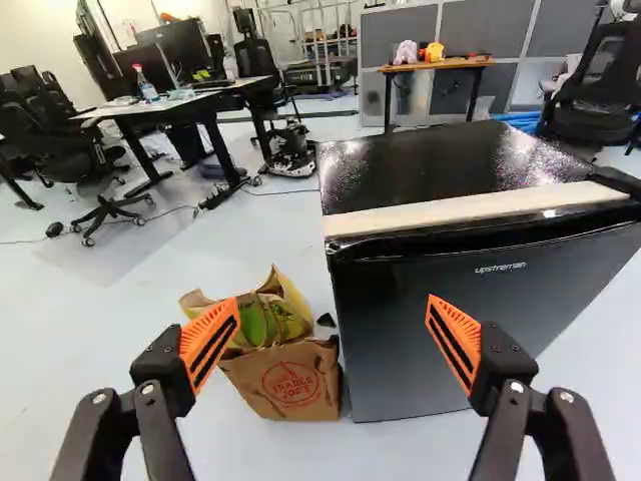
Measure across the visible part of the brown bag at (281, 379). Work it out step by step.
Actual size ≈ 32.8 cm
Edge pixels: (231, 380), (338, 378)
Size in the image = √((338 − 231)² + (380 − 378)²) = 107 px
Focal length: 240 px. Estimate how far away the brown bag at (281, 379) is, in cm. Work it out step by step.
Depth = focal length × actual size ÷ size in the image = 240 × 32.8 ÷ 107 = 73.6 cm
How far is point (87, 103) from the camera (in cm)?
445.5
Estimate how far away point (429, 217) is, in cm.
32.0
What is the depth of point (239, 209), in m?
1.993
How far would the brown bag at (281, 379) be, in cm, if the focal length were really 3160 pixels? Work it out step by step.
Depth = focal length × actual size ÷ size in the image = 3160 × 32.8 ÷ 107 = 968.7 cm
